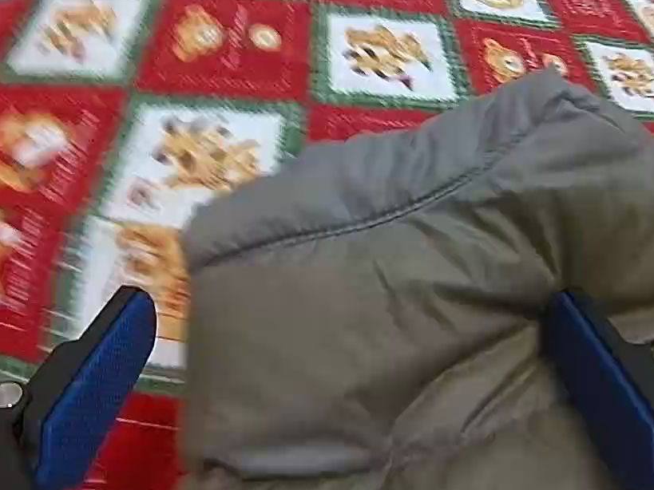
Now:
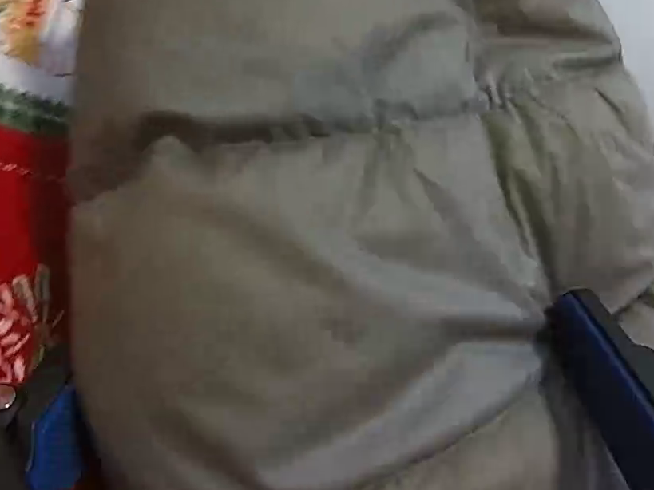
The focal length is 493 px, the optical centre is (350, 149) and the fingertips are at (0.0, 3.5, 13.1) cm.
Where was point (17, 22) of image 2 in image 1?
[164, 307]
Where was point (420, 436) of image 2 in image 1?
out of view
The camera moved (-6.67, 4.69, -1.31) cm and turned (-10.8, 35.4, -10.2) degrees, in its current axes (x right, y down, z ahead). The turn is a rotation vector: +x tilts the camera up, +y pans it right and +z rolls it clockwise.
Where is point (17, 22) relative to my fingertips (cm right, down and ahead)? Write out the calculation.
Match in image 1: (164, 307)
Lens distortion: too large to triangulate
Depth ≈ 11.3 cm
Right of the camera ≈ -9.5 cm
Down from the camera ≈ -3.6 cm
From the fingertips = (right, down, depth) - fingertips = (-9.5, -3.6, 11.3) - (0.0, 3.5, 13.1) = (-9.5, -7.1, -1.8) cm
If I closed now, would that point be between the fingertips? no
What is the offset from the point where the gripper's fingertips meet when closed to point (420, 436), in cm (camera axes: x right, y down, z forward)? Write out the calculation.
Match in image 1: out of view, so can't triangulate
Depth ≈ 6.3 cm
Right of the camera ≈ 1.0 cm
Down from the camera ≈ 4.3 cm
From the fingertips = (right, down, depth) - fingertips = (1.0, 4.3, 6.3) - (0.0, 3.5, 13.1) = (1.0, 0.8, -6.8) cm
If I closed now, would that point be between the fingertips? no
